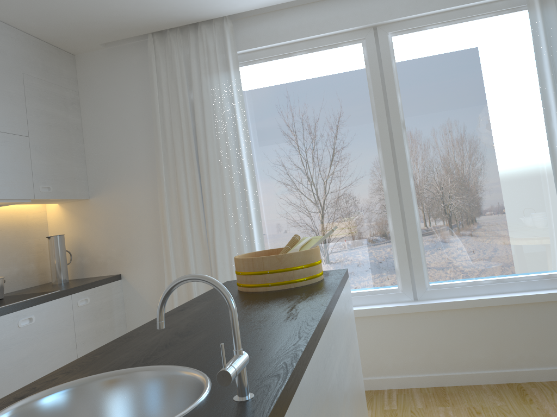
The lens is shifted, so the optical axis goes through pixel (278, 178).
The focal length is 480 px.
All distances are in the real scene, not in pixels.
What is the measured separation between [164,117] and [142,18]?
2.29ft

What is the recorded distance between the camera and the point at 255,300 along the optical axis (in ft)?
5.69

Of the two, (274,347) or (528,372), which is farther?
(528,372)

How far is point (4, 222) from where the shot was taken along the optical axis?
3379mm

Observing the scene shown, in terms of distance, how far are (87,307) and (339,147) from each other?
203 cm

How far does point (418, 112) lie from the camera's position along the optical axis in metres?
3.32

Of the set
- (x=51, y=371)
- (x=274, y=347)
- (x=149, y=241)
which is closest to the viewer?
(x=274, y=347)

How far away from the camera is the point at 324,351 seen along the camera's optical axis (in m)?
1.30

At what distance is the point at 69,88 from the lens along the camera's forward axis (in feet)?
12.1

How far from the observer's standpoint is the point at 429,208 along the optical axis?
129 inches

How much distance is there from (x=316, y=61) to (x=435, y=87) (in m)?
0.86

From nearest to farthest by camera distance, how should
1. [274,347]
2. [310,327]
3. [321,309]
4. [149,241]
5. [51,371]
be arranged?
[274,347], [310,327], [321,309], [51,371], [149,241]

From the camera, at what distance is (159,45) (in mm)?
3609

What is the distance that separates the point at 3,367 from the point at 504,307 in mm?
2915

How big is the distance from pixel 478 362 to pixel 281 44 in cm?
253

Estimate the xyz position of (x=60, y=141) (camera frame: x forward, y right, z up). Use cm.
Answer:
(350, -158, 27)

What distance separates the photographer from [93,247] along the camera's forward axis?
371cm

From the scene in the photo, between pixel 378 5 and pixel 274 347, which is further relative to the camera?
pixel 378 5

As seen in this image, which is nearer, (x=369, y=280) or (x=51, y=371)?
(x=51, y=371)

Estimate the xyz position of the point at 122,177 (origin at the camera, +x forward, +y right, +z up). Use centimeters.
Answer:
(368, -119, 1)

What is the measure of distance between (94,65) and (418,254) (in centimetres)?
282

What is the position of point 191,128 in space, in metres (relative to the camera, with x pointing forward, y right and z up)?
(3.50, -0.63, 0.36)

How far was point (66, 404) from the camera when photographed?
100 centimetres
